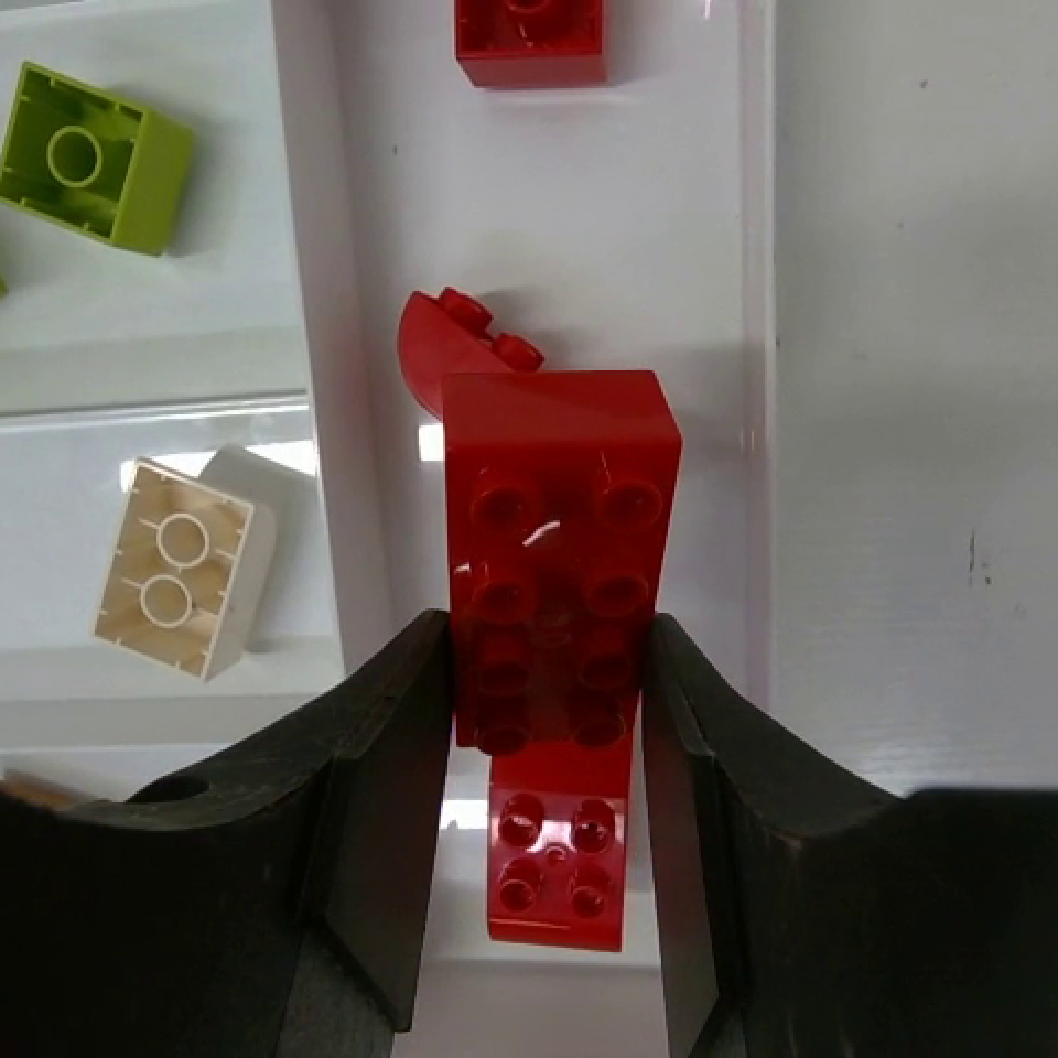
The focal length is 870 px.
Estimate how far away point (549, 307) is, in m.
0.21
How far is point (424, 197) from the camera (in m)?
0.21
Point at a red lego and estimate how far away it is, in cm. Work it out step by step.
Location: (510, 42)
Edge pixels: (457, 44), (605, 44)
Apparent size = 605 − 457 = 148 px
Real size ≈ 3.2 cm
Distance from the camera = focal length × real size ÷ apparent size = 870 × 3.2 ÷ 148 = 18.8 cm
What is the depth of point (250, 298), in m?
0.22
